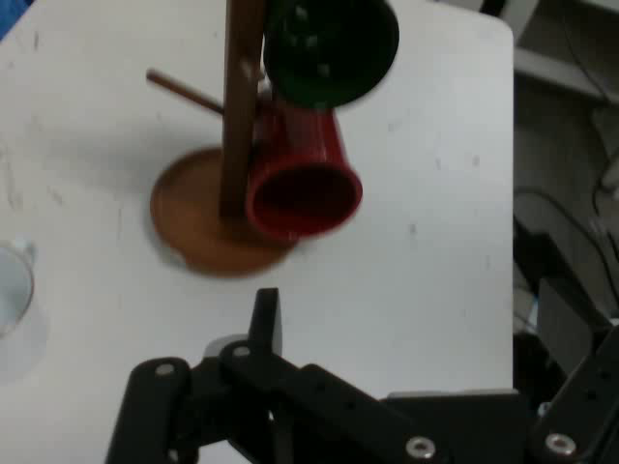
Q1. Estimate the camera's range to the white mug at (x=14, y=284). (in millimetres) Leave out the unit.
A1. 432

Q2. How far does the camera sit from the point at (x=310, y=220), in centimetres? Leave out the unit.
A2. 51.1

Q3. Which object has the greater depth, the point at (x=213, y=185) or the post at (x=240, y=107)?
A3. point at (x=213, y=185)

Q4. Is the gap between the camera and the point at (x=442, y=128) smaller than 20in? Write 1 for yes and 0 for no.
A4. 0

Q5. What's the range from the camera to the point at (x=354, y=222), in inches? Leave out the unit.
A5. 22.9

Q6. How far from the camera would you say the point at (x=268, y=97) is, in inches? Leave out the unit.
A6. 18.2

